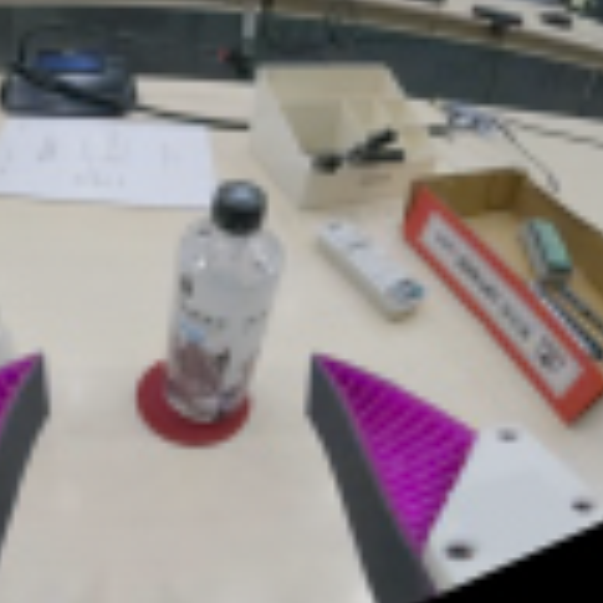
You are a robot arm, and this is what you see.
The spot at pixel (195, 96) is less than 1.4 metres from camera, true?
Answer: yes
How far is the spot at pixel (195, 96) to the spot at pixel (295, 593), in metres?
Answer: roughly 0.756 metres
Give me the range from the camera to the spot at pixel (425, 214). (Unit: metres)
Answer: It's about 0.613 metres away.
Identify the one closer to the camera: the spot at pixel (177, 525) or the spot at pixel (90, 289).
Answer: The spot at pixel (177, 525), by the look of it.
